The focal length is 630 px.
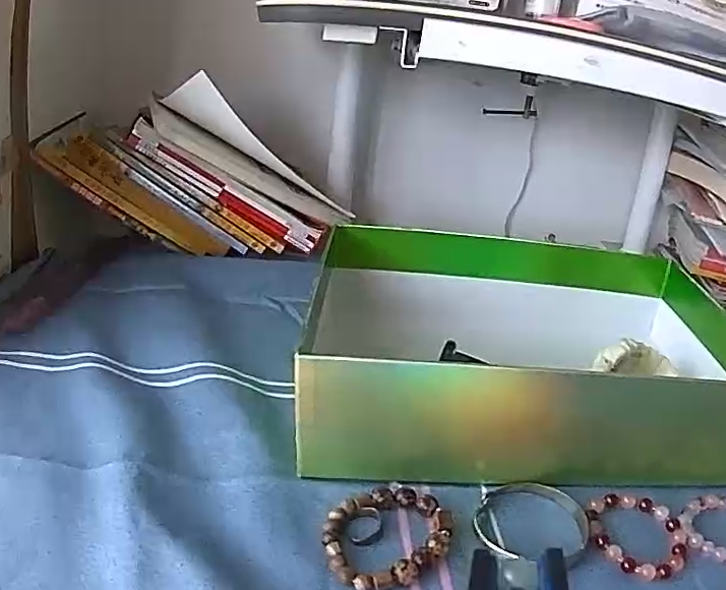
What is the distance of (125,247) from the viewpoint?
0.611 metres

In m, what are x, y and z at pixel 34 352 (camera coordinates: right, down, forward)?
(-0.252, 0.031, 0.427)

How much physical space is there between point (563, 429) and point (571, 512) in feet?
0.145

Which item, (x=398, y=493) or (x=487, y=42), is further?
(x=487, y=42)

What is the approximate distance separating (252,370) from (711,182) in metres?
0.471

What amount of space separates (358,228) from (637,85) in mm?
230

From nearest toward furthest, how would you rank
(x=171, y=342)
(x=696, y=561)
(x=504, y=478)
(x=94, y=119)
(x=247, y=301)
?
(x=696, y=561)
(x=504, y=478)
(x=171, y=342)
(x=247, y=301)
(x=94, y=119)

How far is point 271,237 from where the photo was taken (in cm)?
59.0

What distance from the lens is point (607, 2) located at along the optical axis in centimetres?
53.9

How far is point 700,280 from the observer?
0.582 m

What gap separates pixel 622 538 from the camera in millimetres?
277

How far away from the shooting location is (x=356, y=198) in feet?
2.400

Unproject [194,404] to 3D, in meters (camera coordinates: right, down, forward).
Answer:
(-0.106, 0.063, 0.375)

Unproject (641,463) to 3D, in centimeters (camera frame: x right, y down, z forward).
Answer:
(15.0, 9.0, 30.7)

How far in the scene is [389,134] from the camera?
71.0cm

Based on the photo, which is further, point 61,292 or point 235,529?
point 61,292

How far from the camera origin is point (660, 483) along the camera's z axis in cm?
31.3

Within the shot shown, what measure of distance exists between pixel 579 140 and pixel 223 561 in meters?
0.626

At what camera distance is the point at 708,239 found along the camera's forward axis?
559 millimetres

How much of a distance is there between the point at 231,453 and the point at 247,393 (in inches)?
2.33

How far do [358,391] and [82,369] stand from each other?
22.6 centimetres

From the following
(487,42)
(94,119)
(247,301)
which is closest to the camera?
(487,42)

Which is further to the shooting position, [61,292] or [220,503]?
[61,292]
